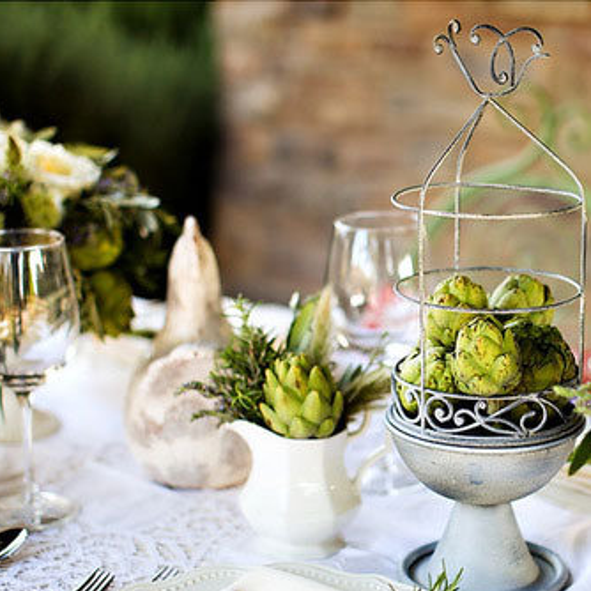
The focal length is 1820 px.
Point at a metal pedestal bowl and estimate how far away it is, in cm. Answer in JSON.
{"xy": [487, 514], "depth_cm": 134.6}
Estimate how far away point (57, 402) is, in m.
1.725
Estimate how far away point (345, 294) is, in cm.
160.5
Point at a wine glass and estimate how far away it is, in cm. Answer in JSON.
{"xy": [376, 310], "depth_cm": 160.7}
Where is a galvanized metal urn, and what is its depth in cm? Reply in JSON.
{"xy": [492, 423], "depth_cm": 129.1}
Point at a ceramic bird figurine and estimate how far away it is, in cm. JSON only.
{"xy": [176, 367], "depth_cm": 152.3}
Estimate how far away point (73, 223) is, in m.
1.632
